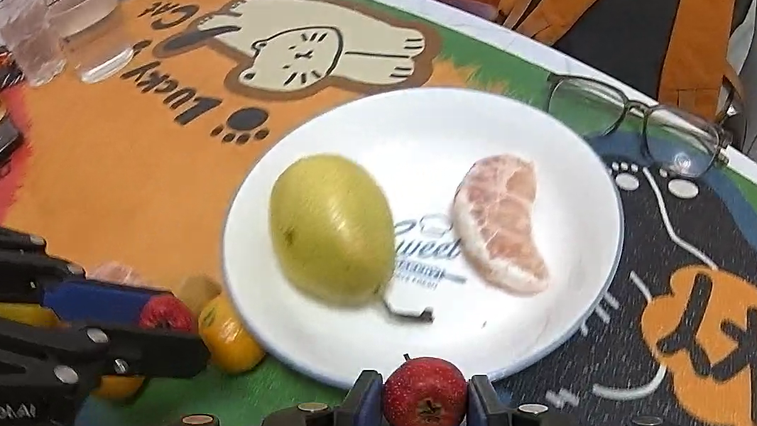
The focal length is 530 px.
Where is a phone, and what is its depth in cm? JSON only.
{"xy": [7, 135], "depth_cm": 42.9}
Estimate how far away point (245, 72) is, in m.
0.450
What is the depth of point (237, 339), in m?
0.236
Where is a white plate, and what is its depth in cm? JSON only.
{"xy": [417, 142], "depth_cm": 32.7}
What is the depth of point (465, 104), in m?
0.322
